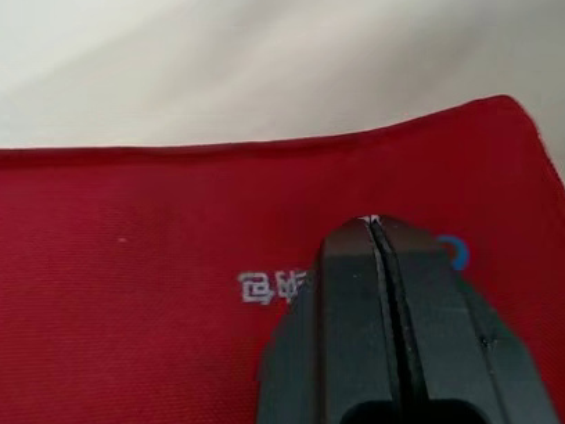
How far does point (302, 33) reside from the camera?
8.24 inches

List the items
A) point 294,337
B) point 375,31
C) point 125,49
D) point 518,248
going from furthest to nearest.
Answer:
point 125,49, point 375,31, point 518,248, point 294,337

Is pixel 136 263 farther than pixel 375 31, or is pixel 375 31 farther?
pixel 375 31

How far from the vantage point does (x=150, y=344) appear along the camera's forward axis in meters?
0.098

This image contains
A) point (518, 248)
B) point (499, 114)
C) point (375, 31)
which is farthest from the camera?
point (375, 31)

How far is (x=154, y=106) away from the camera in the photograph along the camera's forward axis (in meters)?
0.216

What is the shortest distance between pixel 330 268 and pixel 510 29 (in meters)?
0.137

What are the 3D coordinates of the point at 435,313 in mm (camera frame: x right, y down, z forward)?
(19, 13, 66)

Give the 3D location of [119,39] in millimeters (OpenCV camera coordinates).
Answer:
(-77, -82, 258)

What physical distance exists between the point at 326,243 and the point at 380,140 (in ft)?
0.193

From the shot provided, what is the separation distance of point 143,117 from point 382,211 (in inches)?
5.33

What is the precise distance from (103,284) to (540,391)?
0.256 feet

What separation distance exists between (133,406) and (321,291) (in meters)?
0.042

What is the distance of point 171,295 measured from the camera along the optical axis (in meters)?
0.103

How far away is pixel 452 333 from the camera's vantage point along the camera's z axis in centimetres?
6.4

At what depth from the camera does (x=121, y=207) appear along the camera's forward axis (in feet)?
0.377

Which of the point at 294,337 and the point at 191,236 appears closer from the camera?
the point at 294,337

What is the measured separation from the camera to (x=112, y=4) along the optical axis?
282 millimetres

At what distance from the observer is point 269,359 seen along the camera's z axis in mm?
67

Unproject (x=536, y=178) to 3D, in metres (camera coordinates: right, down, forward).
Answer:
(0.052, -0.007, 0.107)

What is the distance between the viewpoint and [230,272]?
0.344 feet

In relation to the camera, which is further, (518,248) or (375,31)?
(375,31)
